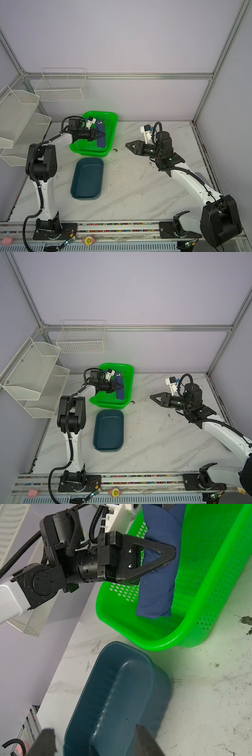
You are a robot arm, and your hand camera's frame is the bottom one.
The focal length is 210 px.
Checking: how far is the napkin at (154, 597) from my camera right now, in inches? Depth: 12.9 inches.
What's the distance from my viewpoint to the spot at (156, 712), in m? 0.357 metres or so.
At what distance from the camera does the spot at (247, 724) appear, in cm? 29.9 centimetres or so.
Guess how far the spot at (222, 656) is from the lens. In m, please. Depth: 0.350 metres.
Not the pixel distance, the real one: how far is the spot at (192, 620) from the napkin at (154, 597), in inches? It comes to 2.6 inches.
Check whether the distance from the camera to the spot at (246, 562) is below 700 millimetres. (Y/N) Y
